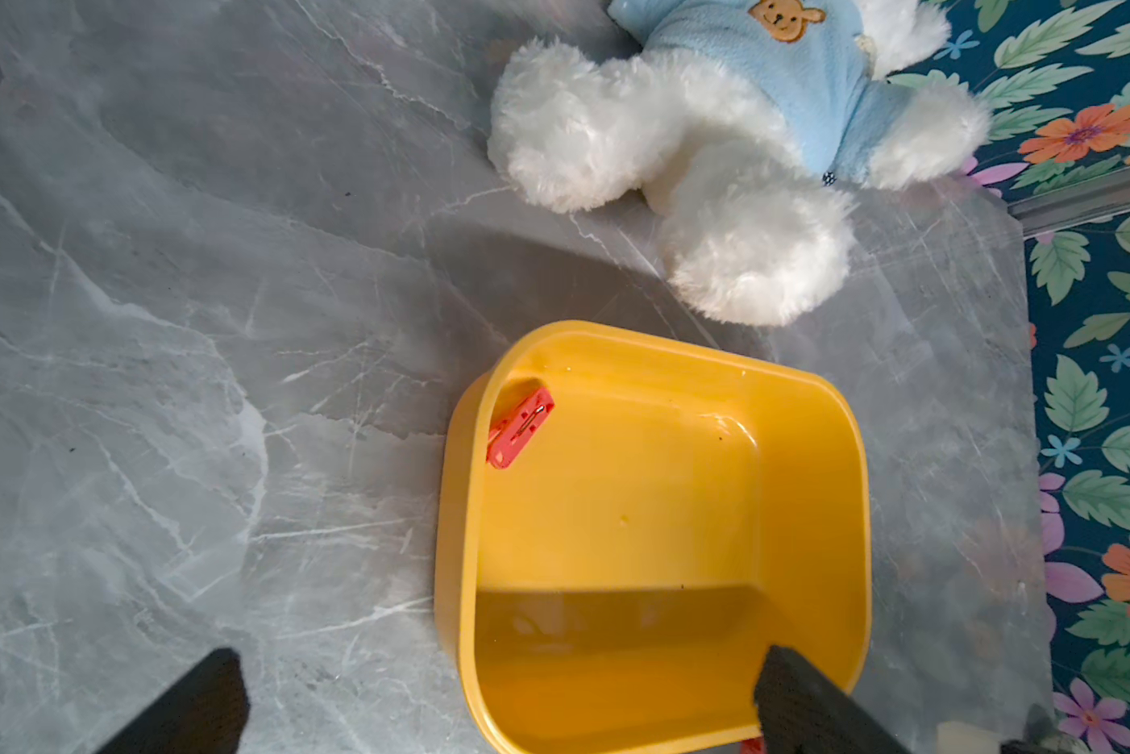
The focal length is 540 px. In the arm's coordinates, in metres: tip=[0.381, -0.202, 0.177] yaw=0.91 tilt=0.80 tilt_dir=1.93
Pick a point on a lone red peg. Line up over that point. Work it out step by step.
Lone red peg: pixel (519, 427)
Going straight down, the gripper lands at: (337, 559)
Offset right in the picture ~ 0.079 m
Offset up in the picture ~ 0.054 m
Picture right, in the arm's axes = (cos(yaw), sin(yaw)) = (cos(0.91), sin(0.91)) = (0.614, 0.790)
Picture up, in the arm's axes = (-sin(yaw), cos(yaw)) = (-0.790, 0.614)
Move = offset right * picture right + offset up * picture up = 0.079 * (0.614, 0.790) + 0.054 * (-0.790, 0.614) = (0.006, 0.096) m
New position = tip + move = (0.381, -0.202) + (0.006, 0.096) = (0.387, -0.106) m
Length of the move = sqrt(0.006**2 + 0.096**2) = 0.096 m
Lined up to begin with (within 0.02 m)? 0.096 >= 0.02, so no
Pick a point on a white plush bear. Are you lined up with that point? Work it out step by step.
White plush bear: pixel (729, 159)
Going straight down, the gripper lands at: (337, 559)
Offset right in the picture ~ 0.142 m
Offset up in the picture ~ 0.164 m
Picture right, in the arm's axes = (cos(yaw), sin(yaw)) = (cos(0.91), sin(0.91)) = (0.614, 0.790)
Picture up, in the arm's axes = (-sin(yaw), cos(yaw)) = (-0.790, 0.614)
Move = offset right * picture right + offset up * picture up = 0.142 * (0.614, 0.790) + 0.164 * (-0.790, 0.614) = (-0.042, 0.213) m
New position = tip + move = (0.381, -0.202) + (-0.042, 0.213) = (0.339, 0.011) m
Length of the move = sqrt((-0.042)**2 + 0.213**2) = 0.217 m
Lined up (within 0.02 m)? 0.217 >= 0.02, so no
